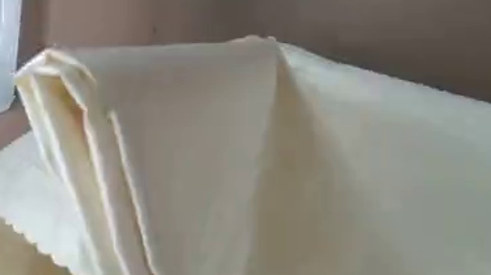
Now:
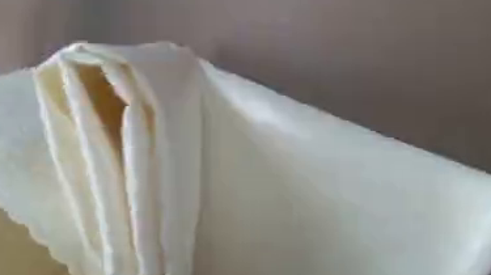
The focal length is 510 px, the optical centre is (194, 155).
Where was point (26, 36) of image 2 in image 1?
out of view
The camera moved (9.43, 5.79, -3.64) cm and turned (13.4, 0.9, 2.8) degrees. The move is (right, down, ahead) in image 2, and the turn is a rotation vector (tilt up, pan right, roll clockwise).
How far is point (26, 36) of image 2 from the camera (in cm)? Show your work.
Same point in image 1: out of view, so can't triangulate
Depth ≈ 44.4 cm
